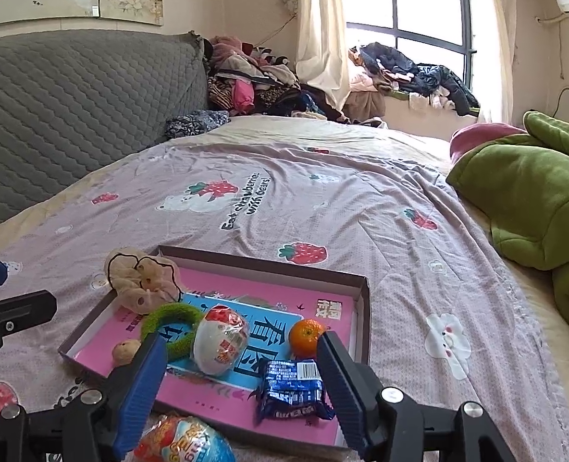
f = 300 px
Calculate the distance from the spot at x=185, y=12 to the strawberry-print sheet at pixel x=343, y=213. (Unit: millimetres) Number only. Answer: 2076
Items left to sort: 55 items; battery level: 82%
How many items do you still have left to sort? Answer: I have 55 items left to sort.
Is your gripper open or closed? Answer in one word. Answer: Open
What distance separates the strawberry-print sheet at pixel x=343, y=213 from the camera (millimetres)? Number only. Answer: 565
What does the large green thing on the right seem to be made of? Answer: It seems to be made of soft, plush fabric.
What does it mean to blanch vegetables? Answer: Boil briefly, then cool in ice water
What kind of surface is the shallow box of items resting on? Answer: It is resting on a bed.
